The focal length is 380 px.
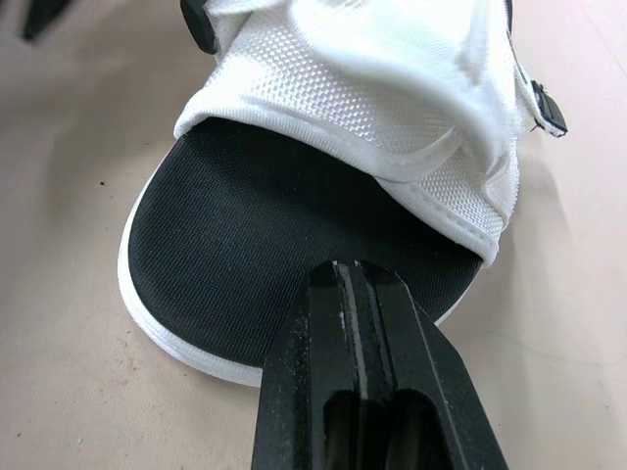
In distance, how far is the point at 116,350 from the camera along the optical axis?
4.03 inches

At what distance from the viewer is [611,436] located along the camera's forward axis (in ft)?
0.434

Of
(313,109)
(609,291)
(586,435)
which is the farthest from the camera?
(609,291)

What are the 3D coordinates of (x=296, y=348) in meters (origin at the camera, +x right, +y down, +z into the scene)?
(-0.003, 0.019, 0.063)

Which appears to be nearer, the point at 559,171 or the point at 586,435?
the point at 586,435

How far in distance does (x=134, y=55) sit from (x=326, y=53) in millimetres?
107

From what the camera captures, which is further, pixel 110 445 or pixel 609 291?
pixel 609 291

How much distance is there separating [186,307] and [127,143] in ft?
0.232

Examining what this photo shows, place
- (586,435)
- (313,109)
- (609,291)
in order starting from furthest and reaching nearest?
1. (609,291)
2. (586,435)
3. (313,109)

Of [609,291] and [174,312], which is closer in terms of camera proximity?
[174,312]

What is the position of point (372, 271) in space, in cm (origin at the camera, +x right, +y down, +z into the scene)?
(1.2, 0.8, 7.9)

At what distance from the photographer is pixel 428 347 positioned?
0.063 metres

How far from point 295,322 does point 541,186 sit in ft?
0.562

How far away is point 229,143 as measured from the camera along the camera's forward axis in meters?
0.104

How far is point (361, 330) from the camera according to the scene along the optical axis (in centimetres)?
6.4

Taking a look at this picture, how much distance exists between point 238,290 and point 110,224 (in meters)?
0.049

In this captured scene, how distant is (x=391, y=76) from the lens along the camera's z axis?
79mm

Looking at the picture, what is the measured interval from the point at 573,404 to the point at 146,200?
15.6 cm

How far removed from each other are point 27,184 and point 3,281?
3.2cm

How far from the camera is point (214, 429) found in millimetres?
99

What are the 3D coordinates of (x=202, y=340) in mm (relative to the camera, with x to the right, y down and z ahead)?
(-28, 26, 93)

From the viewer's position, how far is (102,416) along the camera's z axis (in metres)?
0.097

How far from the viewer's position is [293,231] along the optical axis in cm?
10.3
